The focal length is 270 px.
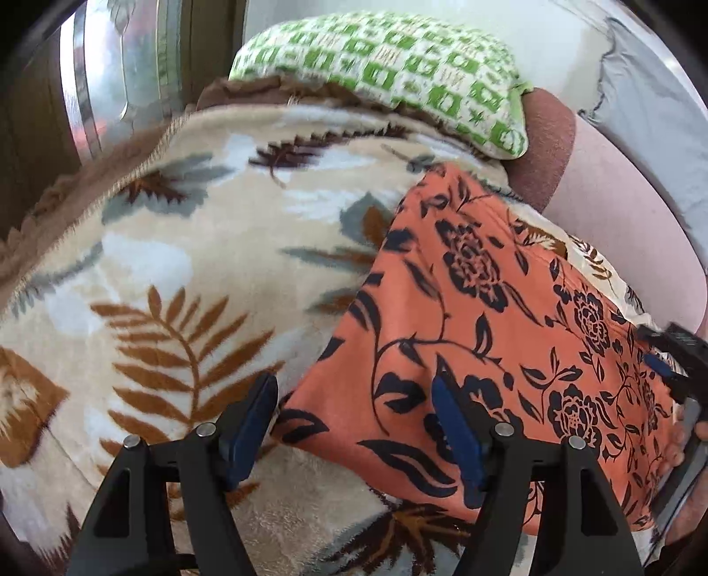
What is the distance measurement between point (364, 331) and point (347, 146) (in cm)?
24.6

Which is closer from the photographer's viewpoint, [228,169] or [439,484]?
[439,484]

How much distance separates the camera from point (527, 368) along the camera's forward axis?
0.154m

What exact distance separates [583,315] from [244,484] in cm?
31.7

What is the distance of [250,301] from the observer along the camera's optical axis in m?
0.160

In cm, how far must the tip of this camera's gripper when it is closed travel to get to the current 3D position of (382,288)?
4.5

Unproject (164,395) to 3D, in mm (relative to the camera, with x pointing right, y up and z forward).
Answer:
(-103, -50, 116)

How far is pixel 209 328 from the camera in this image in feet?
0.475

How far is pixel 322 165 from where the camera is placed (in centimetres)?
25.8

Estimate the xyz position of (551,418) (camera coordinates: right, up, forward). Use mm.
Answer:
(135, -79, 137)

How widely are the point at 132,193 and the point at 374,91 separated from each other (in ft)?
1.066

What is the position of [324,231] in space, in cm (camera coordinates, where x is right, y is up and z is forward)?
(-2.3, 5.6, 20.4)

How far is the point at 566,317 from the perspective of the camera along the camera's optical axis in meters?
0.196

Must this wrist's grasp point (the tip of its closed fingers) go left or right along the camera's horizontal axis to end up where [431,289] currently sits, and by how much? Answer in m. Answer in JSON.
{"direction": "right", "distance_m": 0.044}

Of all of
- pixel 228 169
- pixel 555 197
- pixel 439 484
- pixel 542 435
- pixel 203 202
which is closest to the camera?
pixel 439 484

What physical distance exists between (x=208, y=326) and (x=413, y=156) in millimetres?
289

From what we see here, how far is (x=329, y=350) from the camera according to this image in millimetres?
113

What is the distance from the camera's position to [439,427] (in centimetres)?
10.7

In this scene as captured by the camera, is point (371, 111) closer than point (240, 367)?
No

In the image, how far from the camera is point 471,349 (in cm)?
14.2

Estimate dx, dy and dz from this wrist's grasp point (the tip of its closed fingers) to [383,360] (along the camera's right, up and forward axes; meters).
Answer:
(0.013, 0.010, -0.014)

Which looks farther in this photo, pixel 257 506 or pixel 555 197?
pixel 555 197

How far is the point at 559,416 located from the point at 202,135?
443 millimetres

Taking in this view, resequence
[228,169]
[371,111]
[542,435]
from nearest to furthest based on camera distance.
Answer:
[542,435] < [228,169] < [371,111]

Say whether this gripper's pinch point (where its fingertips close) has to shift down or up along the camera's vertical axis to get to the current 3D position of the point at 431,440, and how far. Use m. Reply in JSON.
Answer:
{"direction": "down", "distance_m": 0.024}

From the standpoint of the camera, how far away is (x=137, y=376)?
0.117 metres

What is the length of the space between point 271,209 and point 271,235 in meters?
0.032
